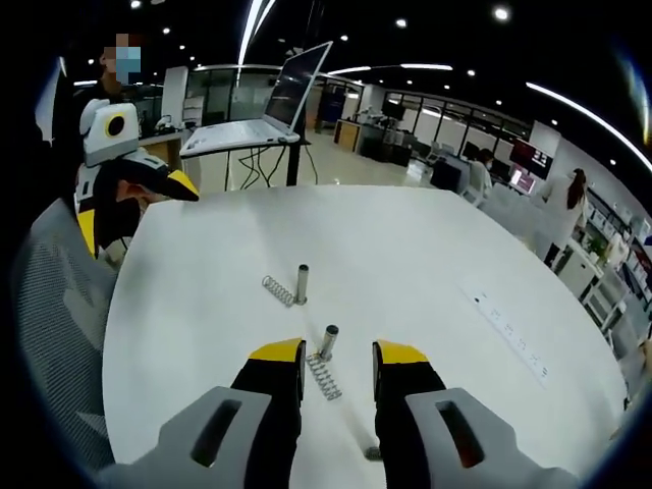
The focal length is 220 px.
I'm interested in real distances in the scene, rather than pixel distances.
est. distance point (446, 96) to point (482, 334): 20.7 ft
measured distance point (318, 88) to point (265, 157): 10.6 ft
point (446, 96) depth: 13.4 ft
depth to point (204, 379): 0.5 ft
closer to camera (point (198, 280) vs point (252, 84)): point (198, 280)
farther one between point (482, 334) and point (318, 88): point (318, 88)
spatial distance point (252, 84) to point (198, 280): 21.4 ft
